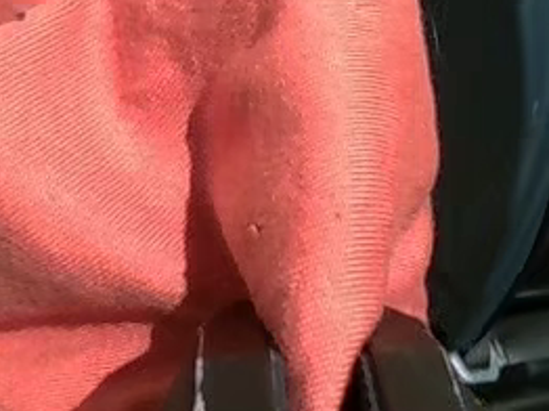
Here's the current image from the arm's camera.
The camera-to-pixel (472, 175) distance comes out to 25.4 cm.
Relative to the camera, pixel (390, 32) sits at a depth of 10.7 cm.
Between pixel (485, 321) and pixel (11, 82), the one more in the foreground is pixel (11, 82).
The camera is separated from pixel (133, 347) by 11.8 cm.
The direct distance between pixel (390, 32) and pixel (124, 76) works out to 3.6 cm.
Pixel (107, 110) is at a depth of 11.0 cm.
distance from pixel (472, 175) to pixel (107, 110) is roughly 16.6 cm
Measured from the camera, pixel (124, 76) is 11.1 cm away.
